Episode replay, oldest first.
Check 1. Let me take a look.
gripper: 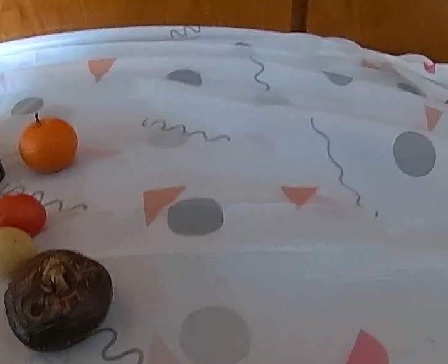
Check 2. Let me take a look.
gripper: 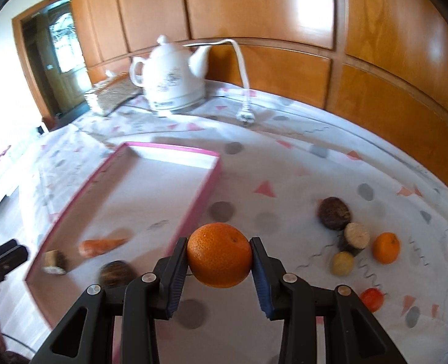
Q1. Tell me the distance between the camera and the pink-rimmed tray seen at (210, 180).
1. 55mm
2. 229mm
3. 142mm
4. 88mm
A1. 2

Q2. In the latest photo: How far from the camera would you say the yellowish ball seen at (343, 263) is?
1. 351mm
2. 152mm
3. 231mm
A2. 2

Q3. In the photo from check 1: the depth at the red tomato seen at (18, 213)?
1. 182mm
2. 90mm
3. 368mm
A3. 1

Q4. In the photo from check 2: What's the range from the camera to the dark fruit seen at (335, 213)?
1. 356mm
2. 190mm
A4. 2

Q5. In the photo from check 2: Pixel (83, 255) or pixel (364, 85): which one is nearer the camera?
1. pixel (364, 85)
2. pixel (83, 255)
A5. 2

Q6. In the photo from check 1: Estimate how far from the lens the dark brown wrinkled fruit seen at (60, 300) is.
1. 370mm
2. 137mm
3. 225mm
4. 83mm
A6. 2

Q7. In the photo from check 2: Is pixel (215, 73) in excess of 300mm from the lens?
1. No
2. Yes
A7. 2

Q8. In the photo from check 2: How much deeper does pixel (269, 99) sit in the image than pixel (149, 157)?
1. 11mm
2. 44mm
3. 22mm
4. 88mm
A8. 4

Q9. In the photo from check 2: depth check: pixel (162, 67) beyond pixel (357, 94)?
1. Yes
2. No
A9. 1

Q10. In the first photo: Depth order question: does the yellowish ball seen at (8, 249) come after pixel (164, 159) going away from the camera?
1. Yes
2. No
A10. 2

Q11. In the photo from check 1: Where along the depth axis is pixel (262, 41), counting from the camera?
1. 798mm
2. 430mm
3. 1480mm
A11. 2

